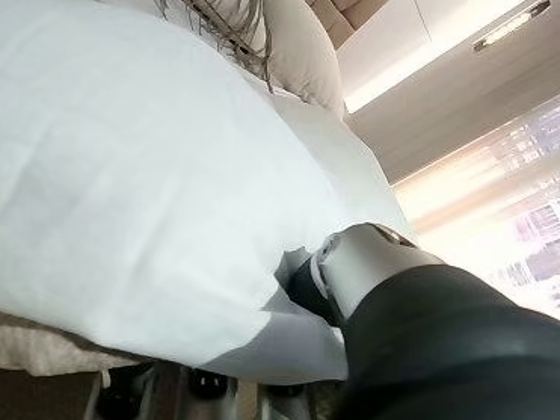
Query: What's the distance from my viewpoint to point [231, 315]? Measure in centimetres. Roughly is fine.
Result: Roughly 10 centimetres from the viewpoint.
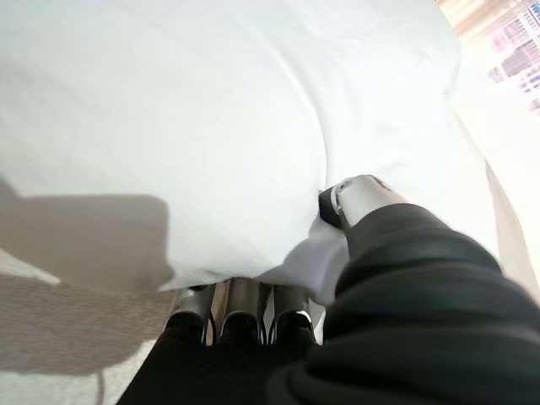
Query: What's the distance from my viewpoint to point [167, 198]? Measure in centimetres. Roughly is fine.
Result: Roughly 11 centimetres from the viewpoint.
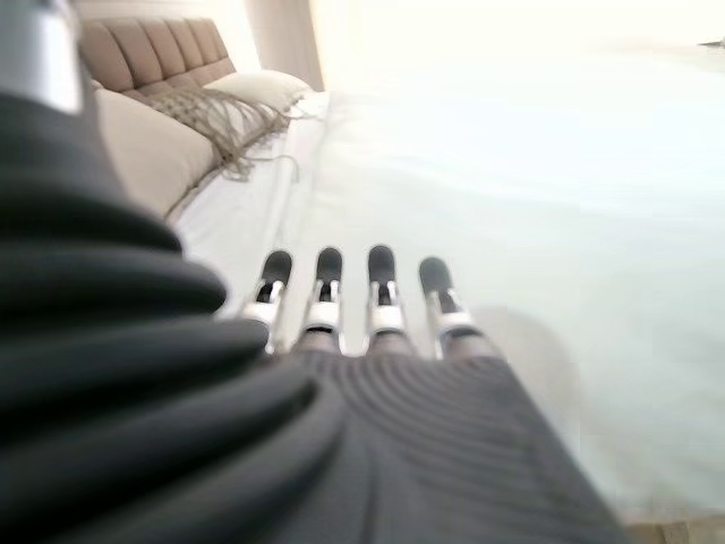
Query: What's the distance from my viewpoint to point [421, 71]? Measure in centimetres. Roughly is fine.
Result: Roughly 87 centimetres from the viewpoint.
